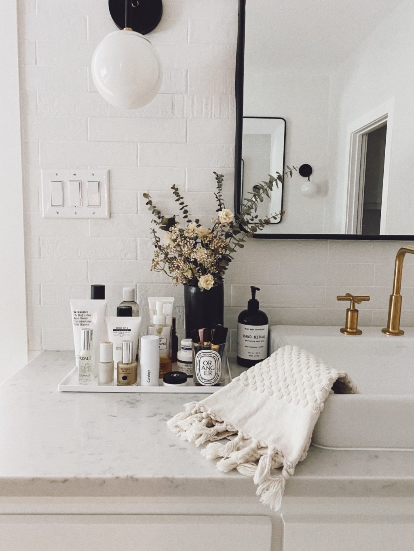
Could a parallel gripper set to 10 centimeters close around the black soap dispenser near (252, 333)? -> Yep
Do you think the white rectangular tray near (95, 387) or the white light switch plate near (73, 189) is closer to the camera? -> The white rectangular tray
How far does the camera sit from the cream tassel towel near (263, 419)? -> 97.8 centimeters
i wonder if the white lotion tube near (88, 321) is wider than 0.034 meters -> Yep
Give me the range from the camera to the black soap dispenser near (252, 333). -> 126.0 centimeters
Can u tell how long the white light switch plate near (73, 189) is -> 16.0 centimeters
